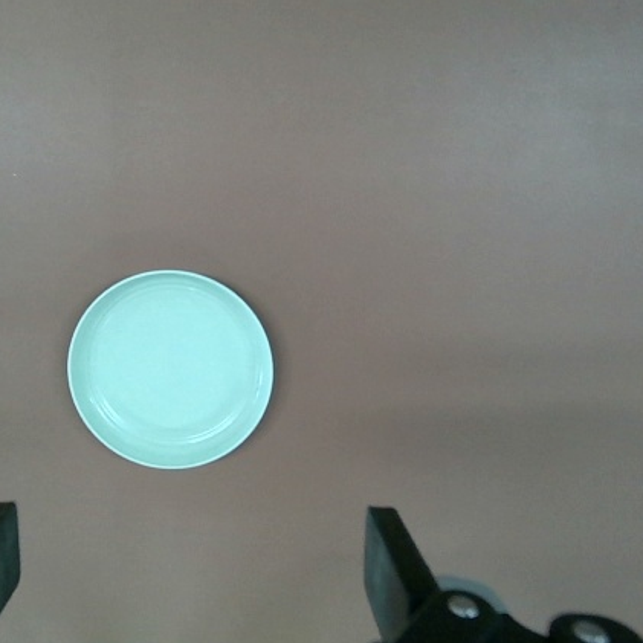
- the blue plate at (168, 367) side relative to gripper (left/right): Left
- estimated depth of the blue plate at (168, 367): 590 mm
